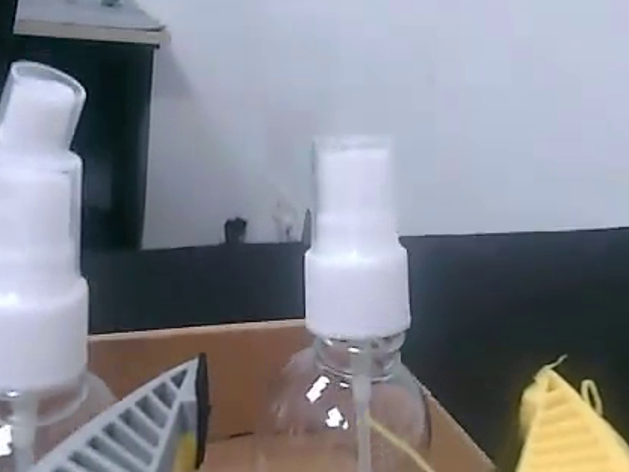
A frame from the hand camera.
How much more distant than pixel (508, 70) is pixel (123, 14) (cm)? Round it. roughly 85cm
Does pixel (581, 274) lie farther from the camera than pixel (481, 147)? no
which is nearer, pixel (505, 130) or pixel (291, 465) pixel (291, 465)
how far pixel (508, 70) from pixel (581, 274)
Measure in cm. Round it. roughly 48cm
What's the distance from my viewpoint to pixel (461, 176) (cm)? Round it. roughly 101cm
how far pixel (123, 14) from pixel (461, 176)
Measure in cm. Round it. roughly 115cm
